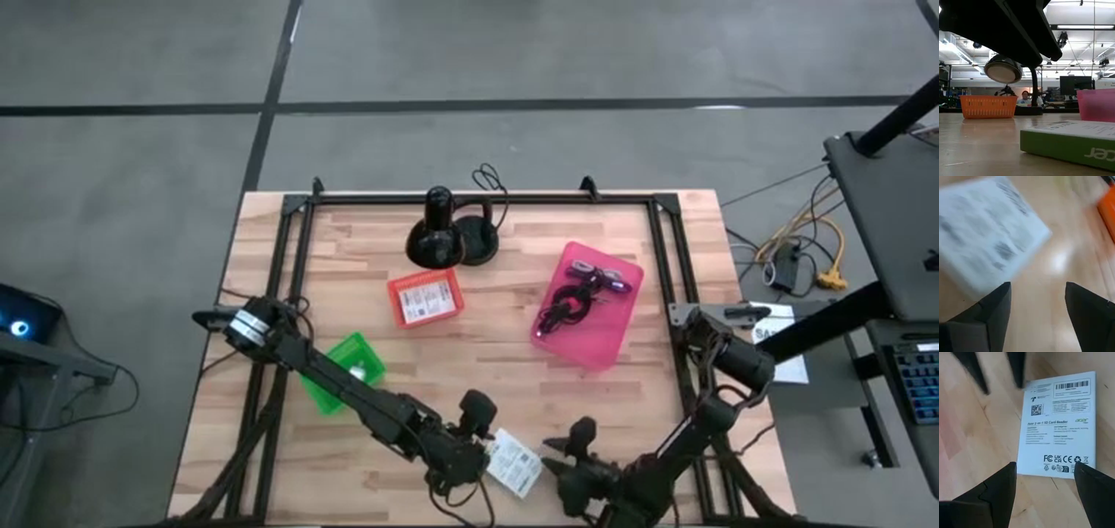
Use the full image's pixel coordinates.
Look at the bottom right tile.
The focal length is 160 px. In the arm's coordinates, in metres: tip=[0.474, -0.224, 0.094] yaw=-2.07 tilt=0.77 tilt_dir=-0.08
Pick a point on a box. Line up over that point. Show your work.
Box: pixel (1057, 425)
Spot straight below the gripper: (1061, 477)
Error right in the picture ≈ 0.000 m
Error up in the picture ≈ 0.054 m
Picture right, in the arm's axes = (cos(yaw), sin(yaw)) = (cos(-2.07), sin(-2.07)) = (-0.479, -0.878)
Picture up, in the arm's axes = (-sin(yaw), cos(yaw)) = (0.878, -0.479)
Move = error right · picture right + error up · picture up = 0.000 · (-0.479, -0.878) + 0.054 · (0.878, -0.479) = (0.047, -0.026) m
New position = tip + move = (0.474, -0.224) + (0.047, -0.026) = (0.521, -0.250) m
Length of the move = √(0.047² + (-0.026)²) = 0.054 m
Lined up before the move (within 0.02 m)? 0.054 ≥ 0.02, so no
